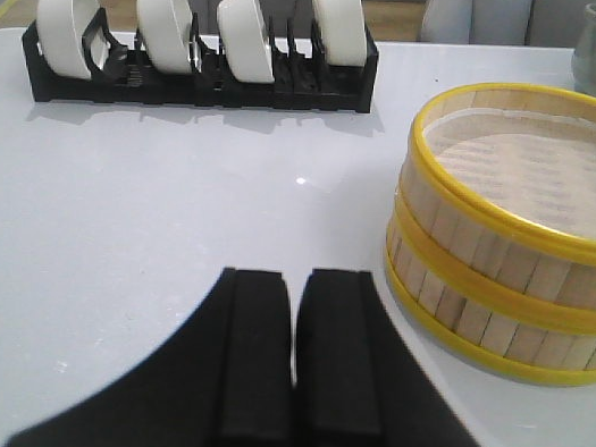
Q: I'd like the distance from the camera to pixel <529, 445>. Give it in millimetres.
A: 369 millimetres.
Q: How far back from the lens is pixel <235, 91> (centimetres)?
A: 66.2 centimetres.
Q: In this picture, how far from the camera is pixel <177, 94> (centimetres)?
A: 65.9 centimetres.
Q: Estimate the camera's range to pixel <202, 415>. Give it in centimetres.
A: 7.2 centimetres.
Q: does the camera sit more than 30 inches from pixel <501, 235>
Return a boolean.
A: False
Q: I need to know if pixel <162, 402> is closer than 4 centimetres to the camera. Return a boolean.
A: False
